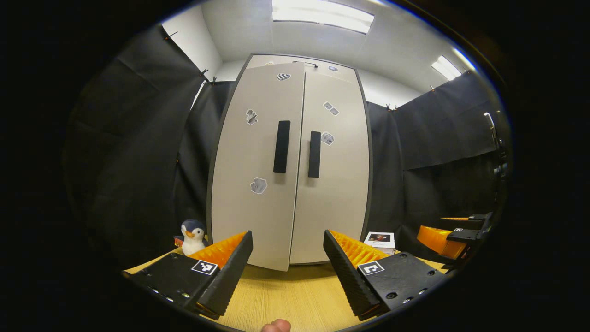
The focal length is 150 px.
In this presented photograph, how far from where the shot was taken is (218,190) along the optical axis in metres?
0.314

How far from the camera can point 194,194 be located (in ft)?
2.137

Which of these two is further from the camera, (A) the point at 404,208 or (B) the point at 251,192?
(A) the point at 404,208

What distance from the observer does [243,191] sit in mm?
313

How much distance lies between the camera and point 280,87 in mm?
328

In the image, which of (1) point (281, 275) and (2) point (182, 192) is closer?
(1) point (281, 275)

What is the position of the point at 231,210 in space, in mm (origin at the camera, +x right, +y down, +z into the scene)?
(-148, 116, 309)

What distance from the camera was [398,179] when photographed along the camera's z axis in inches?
28.95

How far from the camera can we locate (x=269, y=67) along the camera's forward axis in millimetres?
333

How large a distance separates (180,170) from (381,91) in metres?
2.098

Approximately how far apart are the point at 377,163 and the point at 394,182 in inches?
6.87

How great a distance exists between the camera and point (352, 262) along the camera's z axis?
7.9cm

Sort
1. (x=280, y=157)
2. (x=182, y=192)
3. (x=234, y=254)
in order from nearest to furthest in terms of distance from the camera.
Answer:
(x=234, y=254) → (x=280, y=157) → (x=182, y=192)

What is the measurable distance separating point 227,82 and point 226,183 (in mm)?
772

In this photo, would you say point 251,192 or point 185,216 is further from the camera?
point 185,216

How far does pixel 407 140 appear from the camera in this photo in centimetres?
71.2

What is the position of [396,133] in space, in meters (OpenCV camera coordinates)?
(0.647, -0.247, 0.758)

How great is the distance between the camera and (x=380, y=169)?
76.0cm

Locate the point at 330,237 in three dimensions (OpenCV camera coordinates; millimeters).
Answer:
(35, 77, 126)

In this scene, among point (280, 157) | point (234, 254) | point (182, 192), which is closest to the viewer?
point (234, 254)

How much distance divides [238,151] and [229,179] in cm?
7.5

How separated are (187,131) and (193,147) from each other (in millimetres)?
123

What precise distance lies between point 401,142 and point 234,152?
0.929 metres
